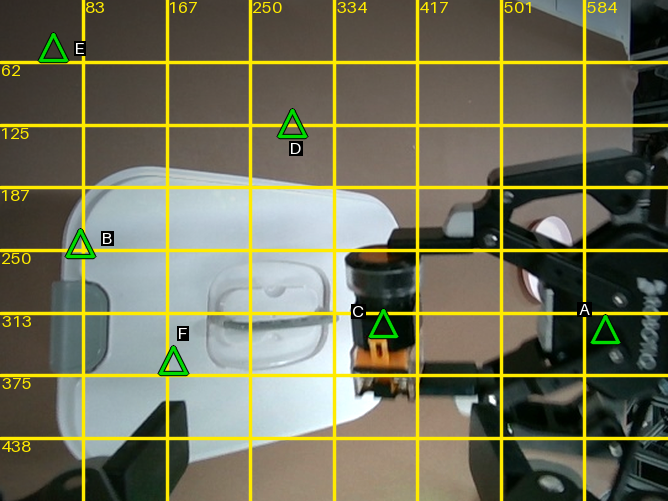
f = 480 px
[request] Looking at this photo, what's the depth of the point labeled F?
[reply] 14.9 in
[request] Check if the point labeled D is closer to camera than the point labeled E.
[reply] no
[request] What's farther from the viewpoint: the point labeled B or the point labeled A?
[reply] the point labeled B
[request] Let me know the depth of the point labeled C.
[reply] 8.7 in
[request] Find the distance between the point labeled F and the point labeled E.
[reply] 12.4 in
